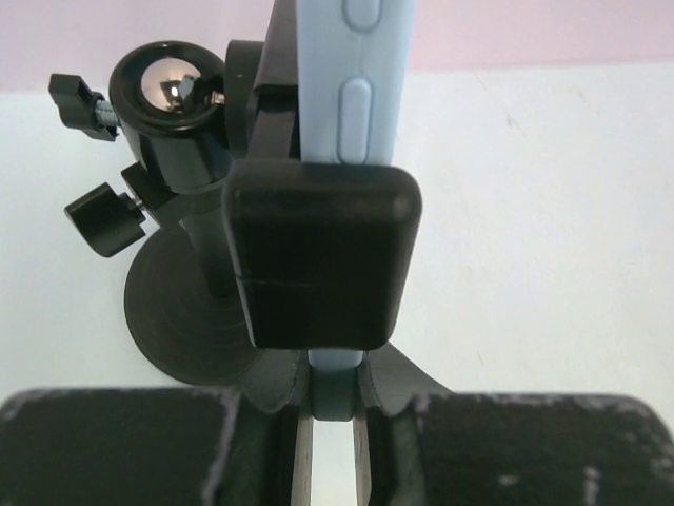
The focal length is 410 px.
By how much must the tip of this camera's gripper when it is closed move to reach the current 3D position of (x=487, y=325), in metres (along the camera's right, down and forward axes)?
(0.097, 0.027, 0.116)

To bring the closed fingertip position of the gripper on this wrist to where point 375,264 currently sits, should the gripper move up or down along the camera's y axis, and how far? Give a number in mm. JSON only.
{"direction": "up", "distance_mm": 16}

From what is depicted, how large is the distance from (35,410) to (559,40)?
0.409m

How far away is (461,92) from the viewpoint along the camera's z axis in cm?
33.3

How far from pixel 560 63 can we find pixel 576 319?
231mm

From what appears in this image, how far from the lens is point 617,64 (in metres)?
0.376

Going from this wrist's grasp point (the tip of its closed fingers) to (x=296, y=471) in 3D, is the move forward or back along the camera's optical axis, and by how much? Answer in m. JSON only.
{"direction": "back", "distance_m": 0.075}

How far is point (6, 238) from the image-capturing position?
23.7 centimetres

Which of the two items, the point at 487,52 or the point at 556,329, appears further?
the point at 487,52

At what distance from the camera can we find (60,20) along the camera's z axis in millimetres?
233

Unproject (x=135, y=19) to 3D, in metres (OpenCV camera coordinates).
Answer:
(-0.122, -0.140, 0.241)

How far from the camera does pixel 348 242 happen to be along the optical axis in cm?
6.2

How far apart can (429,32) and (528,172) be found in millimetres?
128

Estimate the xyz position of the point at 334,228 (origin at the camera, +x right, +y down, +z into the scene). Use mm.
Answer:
(-1, -4, 61)

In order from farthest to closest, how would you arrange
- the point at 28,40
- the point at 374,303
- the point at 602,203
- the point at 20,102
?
1. the point at 602,203
2. the point at 20,102
3. the point at 28,40
4. the point at 374,303

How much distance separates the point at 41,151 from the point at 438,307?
272mm

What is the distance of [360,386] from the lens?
0.261 ft

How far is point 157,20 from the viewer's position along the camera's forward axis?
244 millimetres

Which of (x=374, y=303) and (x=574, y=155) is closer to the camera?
(x=374, y=303)

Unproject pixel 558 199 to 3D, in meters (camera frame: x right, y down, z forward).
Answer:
(0.166, -0.043, 0.311)

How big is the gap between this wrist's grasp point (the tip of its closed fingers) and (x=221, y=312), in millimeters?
100

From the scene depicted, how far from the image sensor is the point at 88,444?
32 millimetres

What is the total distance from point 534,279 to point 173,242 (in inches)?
9.26

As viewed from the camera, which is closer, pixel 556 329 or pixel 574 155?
pixel 556 329

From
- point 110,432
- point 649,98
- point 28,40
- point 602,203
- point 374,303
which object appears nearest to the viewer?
point 110,432

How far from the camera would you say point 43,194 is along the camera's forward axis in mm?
249

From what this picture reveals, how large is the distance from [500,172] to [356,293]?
0.278m
